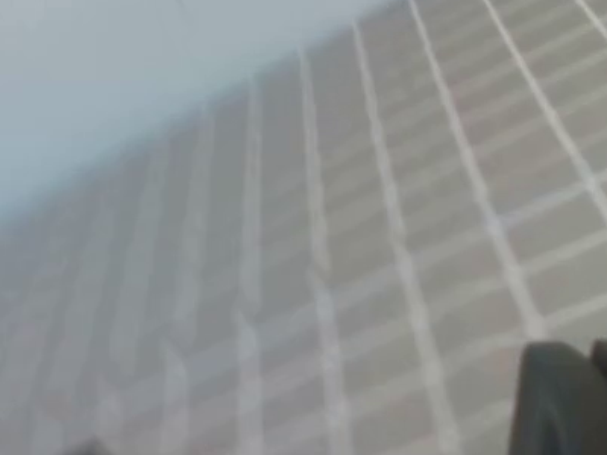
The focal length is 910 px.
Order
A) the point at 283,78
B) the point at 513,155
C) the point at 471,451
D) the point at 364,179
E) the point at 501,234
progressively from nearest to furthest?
the point at 471,451 → the point at 501,234 → the point at 513,155 → the point at 364,179 → the point at 283,78

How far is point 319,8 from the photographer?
80.1cm

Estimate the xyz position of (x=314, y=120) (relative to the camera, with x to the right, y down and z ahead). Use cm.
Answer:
(0.9, -8.1, 69.7)

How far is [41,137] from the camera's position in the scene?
32.70 inches

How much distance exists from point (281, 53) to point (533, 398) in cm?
72.9

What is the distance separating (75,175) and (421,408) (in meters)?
0.535

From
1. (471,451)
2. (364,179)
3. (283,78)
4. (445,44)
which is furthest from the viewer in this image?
(283,78)

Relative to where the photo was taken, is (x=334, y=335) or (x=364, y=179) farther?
(x=364, y=179)

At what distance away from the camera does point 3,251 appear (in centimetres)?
84.1

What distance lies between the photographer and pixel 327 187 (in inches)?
23.80

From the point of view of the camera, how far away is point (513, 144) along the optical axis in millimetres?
529

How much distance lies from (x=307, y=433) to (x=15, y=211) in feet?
1.722

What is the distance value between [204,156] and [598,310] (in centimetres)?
42.8

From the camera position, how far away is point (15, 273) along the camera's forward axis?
2.559 ft

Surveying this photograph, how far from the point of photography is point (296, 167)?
25.74 inches

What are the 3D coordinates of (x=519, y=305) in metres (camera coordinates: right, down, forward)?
(0.097, 0.035, 0.423)

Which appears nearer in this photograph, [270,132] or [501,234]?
[501,234]

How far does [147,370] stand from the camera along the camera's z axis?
21.50 inches

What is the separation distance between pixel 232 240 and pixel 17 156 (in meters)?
0.319

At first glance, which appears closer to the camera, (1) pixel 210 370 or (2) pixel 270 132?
(1) pixel 210 370

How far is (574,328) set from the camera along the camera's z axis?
0.395 m

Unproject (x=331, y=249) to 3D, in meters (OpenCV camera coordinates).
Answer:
(0.017, 0.013, 0.543)

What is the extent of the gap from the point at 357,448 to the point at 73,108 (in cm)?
51.8
